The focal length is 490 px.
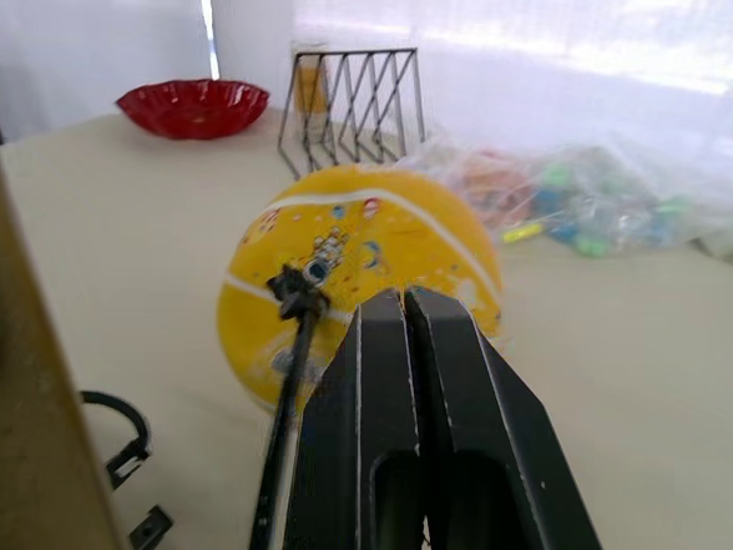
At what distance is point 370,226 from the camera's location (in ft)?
0.799

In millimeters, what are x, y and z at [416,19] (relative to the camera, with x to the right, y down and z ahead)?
(78, -399, 758)

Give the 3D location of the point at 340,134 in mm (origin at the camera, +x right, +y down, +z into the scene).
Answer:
(-41, -220, 764)

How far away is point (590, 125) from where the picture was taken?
0.697 metres

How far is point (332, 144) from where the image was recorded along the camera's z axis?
737 millimetres

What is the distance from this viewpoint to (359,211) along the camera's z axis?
9.89 inches

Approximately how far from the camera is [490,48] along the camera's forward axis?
72.1 cm

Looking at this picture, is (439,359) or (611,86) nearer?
(439,359)

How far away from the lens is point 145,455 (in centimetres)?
20.4

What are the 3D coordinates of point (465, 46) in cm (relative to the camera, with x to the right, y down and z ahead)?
(15.0, -34.6, 73.8)

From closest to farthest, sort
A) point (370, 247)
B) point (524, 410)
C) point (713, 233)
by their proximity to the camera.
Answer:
point (524, 410) → point (370, 247) → point (713, 233)

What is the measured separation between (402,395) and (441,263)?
18.5 centimetres

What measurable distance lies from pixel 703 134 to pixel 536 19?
26.7cm

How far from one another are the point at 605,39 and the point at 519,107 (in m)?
0.140

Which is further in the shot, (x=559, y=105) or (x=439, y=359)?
(x=559, y=105)

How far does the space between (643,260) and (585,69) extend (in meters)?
0.313

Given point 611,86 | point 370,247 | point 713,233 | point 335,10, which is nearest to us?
point 370,247

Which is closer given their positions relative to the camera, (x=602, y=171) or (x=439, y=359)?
(x=439, y=359)

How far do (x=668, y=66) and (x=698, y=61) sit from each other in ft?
0.102

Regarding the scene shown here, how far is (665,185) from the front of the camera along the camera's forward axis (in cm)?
56.3

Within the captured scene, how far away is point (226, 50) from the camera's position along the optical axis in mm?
969

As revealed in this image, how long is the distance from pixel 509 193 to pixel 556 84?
24.7cm

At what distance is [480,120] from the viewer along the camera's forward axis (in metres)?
0.773
